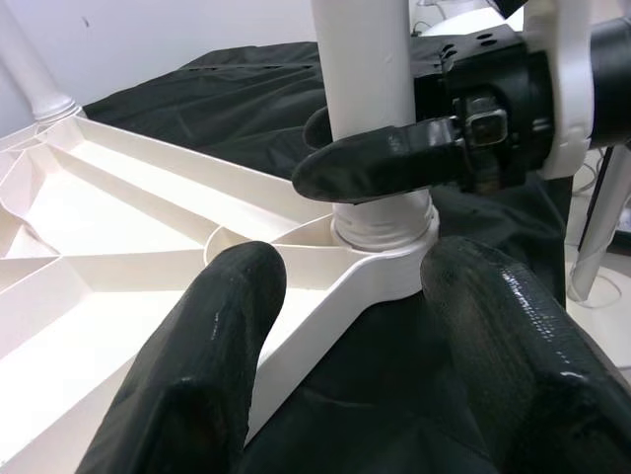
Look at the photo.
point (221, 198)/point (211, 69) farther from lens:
point (211, 69)
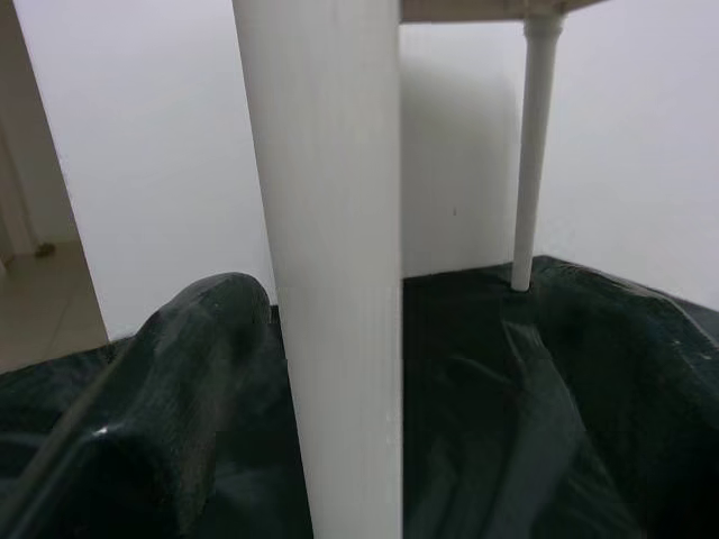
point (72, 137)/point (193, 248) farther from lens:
point (193, 248)
